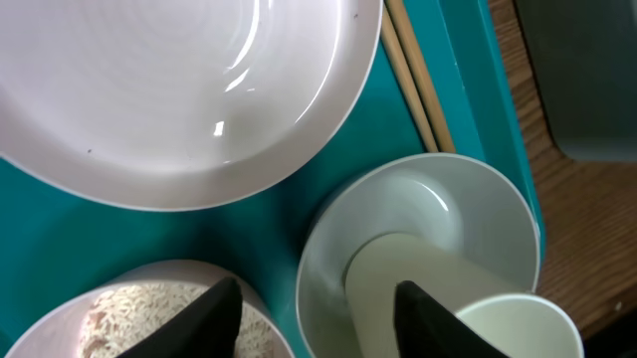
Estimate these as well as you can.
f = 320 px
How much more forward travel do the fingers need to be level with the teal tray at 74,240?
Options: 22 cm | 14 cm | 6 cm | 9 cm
6 cm
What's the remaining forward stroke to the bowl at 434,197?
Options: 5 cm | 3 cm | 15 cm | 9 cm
9 cm
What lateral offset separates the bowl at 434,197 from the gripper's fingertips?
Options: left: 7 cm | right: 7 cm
right: 7 cm
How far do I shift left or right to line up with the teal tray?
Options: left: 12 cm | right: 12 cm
left: 12 cm
